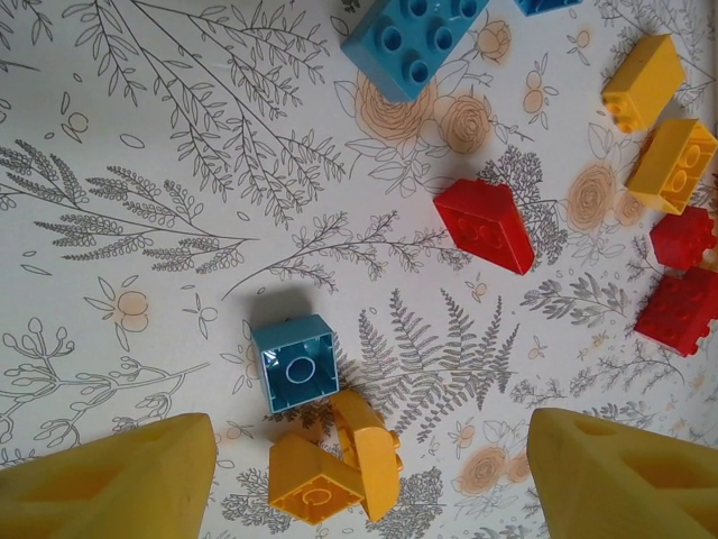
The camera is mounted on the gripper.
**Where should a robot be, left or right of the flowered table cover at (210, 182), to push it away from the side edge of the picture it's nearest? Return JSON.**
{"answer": "left"}

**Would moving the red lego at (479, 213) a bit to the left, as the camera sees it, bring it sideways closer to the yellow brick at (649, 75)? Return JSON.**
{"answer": "no"}

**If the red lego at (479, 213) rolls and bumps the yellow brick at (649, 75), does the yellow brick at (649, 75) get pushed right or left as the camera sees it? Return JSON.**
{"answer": "right"}

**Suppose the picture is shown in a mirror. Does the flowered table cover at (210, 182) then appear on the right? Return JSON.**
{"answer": "yes"}

